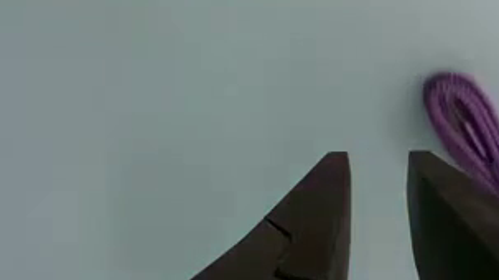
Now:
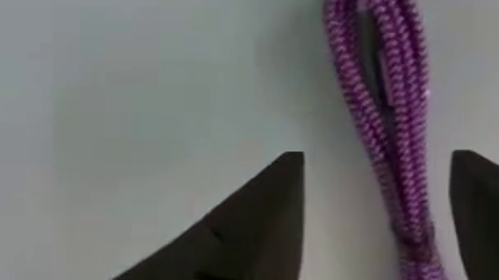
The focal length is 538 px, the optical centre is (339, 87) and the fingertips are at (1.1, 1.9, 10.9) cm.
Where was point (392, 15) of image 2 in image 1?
[475, 102]
